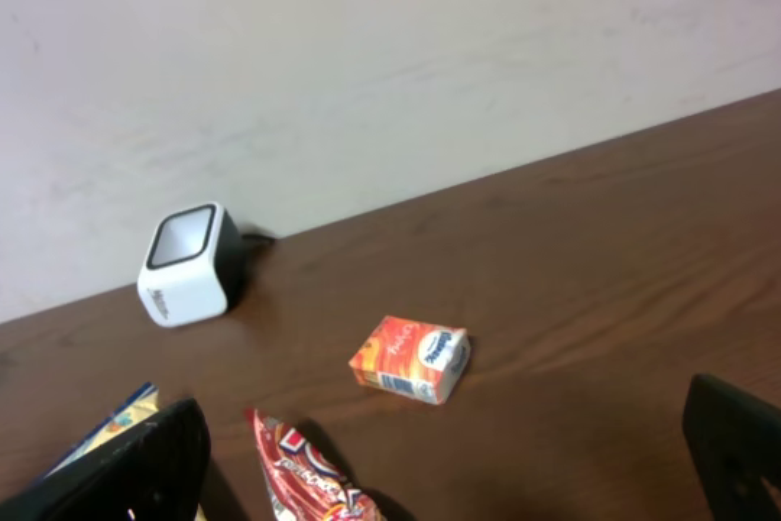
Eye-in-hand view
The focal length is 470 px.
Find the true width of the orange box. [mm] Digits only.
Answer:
51
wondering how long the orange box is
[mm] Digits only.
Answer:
75
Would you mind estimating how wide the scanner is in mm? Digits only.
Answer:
132
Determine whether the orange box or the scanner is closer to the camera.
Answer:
orange box
